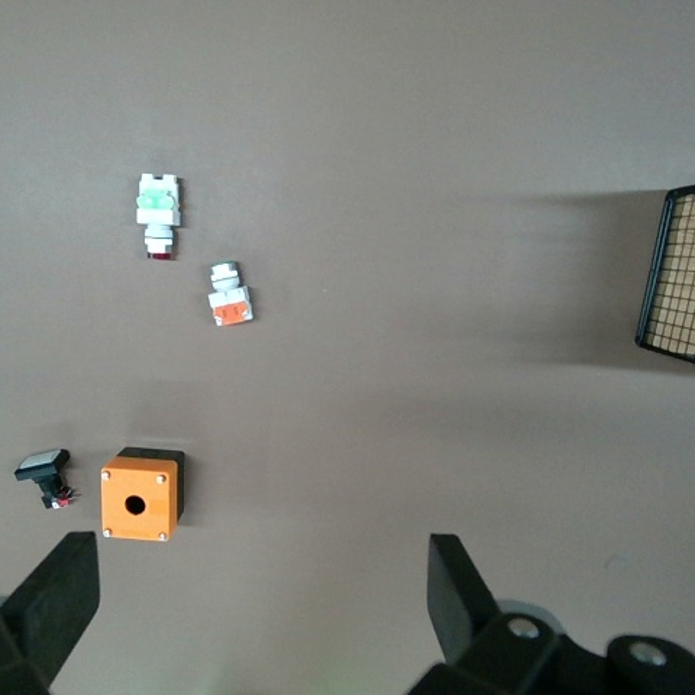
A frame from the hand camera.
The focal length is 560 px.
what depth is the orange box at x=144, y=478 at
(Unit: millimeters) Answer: 574 mm.
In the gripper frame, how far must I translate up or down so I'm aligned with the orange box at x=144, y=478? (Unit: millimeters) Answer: Down: 101 mm.
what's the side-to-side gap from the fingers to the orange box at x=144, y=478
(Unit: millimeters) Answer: Left: 149 mm.
